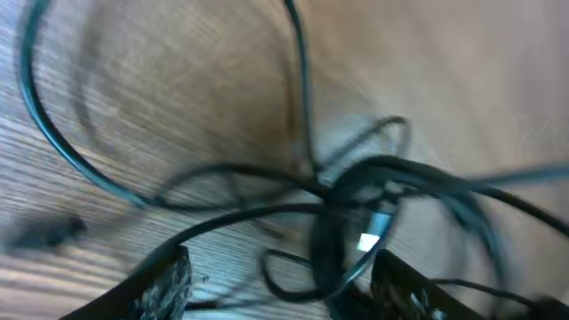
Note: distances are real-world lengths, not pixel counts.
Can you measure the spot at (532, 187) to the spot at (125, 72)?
I'd say 41.3 cm.
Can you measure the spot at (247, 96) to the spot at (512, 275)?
I'd say 49.2 cm.
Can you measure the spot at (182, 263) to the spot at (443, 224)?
I'd say 24.2 cm.
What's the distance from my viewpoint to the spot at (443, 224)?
Looks like 25.7 cm.
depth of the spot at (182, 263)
Somewhere near 9.0 cm.
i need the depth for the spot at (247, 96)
I'd estimate 12.7 cm.
